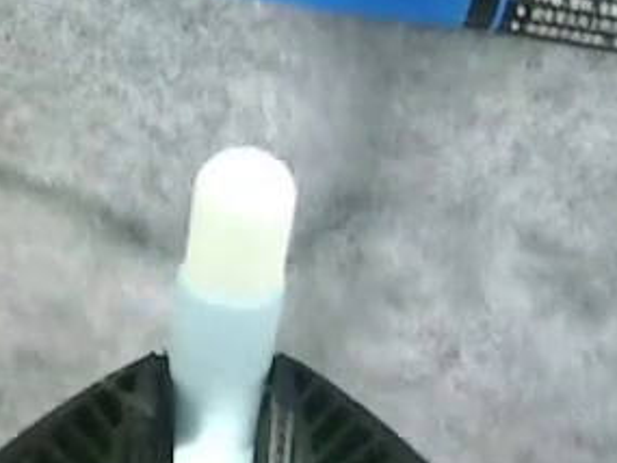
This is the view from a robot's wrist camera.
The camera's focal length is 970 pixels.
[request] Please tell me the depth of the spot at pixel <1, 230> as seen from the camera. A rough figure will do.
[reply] about 18 centimetres
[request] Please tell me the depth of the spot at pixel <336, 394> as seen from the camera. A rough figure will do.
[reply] about 13 centimetres
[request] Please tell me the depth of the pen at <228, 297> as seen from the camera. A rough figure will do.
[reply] about 12 centimetres
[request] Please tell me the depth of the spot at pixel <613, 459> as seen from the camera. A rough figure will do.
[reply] about 21 centimetres
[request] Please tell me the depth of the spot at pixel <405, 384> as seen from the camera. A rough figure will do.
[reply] about 20 centimetres
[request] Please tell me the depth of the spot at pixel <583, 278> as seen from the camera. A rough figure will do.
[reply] about 19 centimetres
